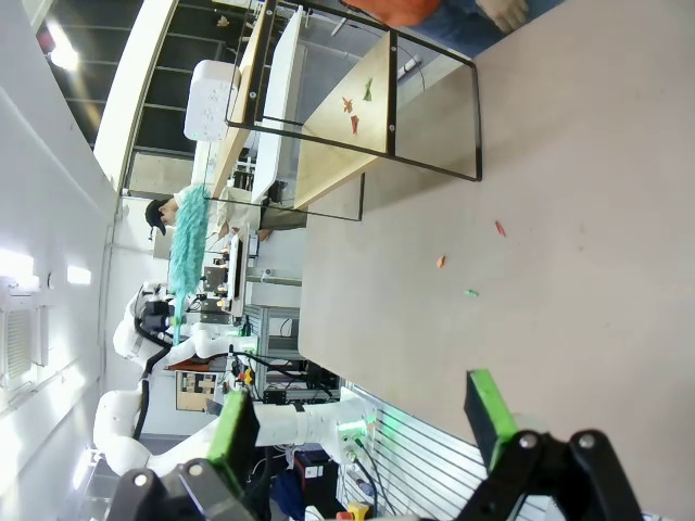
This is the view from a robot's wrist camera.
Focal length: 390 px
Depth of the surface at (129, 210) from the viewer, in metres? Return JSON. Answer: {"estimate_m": 4.672}
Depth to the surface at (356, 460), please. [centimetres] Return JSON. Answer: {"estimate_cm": 99.1}
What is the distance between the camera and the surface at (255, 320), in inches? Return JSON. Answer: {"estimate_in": 103.8}
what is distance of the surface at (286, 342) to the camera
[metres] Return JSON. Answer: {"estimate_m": 2.722}
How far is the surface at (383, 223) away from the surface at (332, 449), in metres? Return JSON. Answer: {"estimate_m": 0.658}
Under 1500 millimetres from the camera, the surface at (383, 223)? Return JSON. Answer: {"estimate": true}
